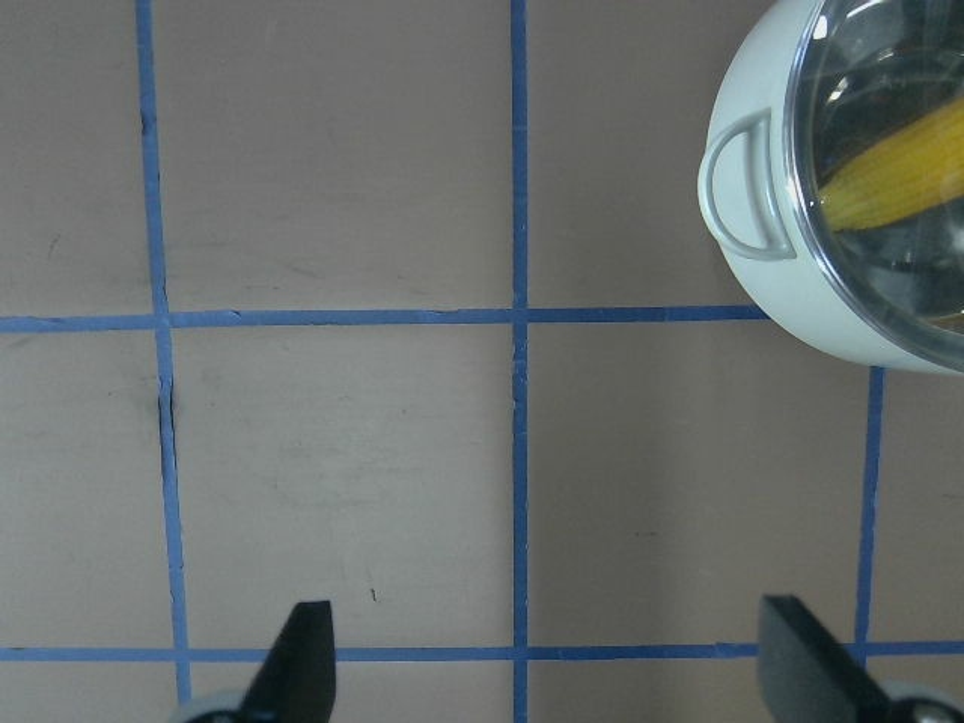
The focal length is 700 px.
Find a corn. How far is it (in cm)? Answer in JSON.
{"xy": [909, 173], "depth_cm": 36.6}
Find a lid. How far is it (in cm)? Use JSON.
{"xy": [875, 98], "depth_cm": 40.6}
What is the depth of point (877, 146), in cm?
38.2
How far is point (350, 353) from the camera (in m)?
0.468
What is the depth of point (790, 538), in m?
0.480
